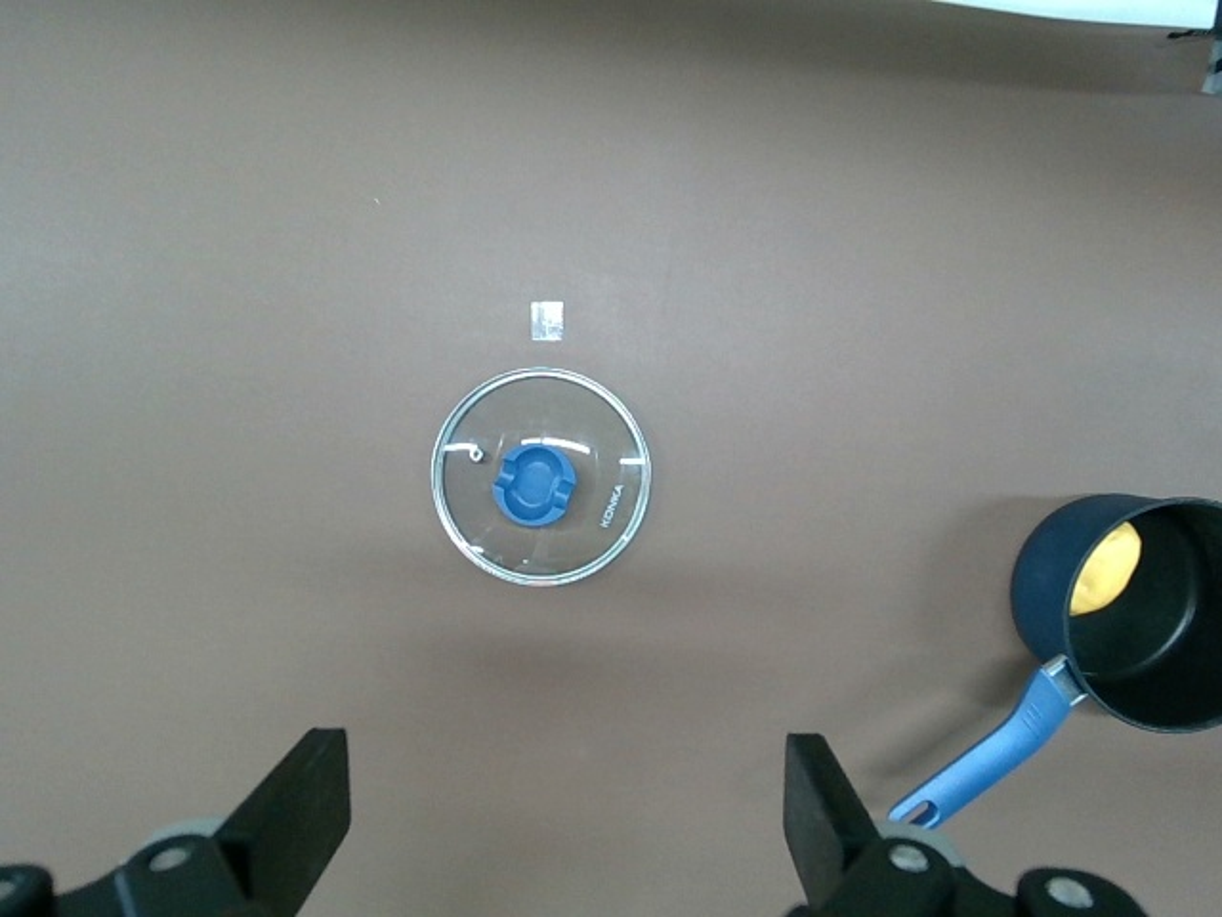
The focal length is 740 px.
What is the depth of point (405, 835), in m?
0.609
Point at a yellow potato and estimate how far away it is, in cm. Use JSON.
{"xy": [1110, 568], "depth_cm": 55.0}
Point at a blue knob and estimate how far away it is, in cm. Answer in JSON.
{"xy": [537, 478], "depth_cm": 53.8}
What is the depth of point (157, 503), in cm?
58.4
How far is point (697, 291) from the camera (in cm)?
57.7
